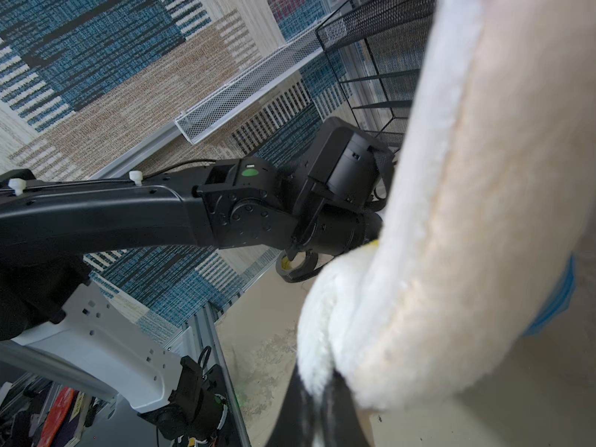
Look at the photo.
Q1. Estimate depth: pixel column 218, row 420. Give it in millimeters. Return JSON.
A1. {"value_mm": 459}

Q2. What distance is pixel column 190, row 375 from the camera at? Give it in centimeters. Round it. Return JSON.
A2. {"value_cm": 43}

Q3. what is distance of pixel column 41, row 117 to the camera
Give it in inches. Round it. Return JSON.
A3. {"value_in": 20}

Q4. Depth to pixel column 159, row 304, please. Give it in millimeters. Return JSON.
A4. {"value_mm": 706}

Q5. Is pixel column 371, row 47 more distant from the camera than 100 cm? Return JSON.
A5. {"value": false}

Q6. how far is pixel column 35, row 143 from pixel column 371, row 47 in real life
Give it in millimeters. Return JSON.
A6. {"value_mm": 753}

